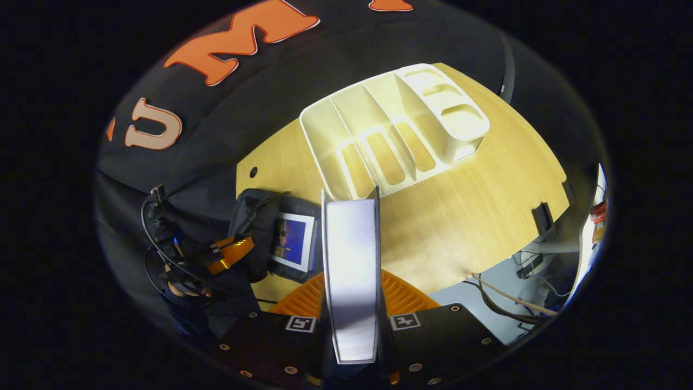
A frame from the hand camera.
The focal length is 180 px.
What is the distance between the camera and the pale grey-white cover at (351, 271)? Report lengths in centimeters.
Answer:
Depth: 9.2 centimetres.
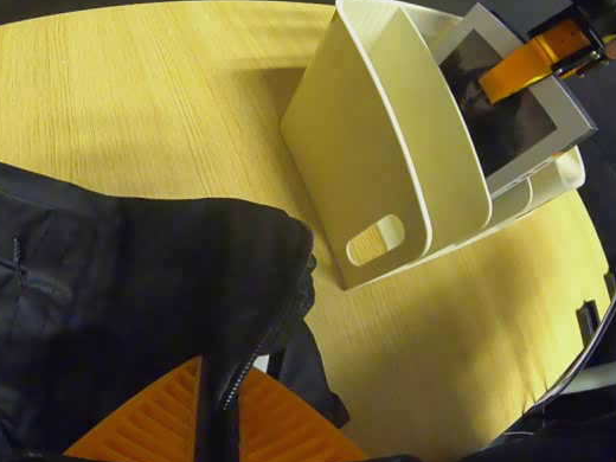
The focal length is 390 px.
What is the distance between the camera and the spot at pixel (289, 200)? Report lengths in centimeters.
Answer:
Depth: 39.7 centimetres.
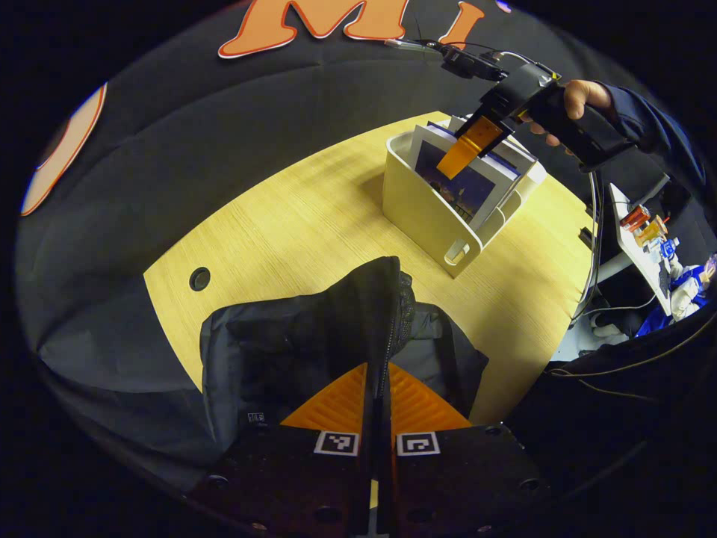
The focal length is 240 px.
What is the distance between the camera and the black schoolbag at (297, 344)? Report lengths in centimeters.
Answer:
Depth: 32.9 centimetres.
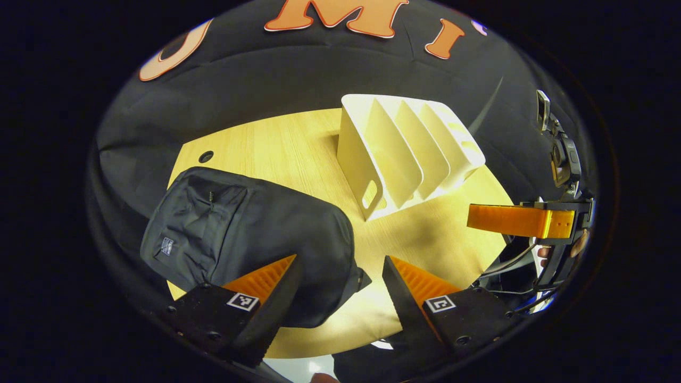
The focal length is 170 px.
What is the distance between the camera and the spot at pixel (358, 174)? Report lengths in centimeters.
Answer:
Depth: 34.6 centimetres.
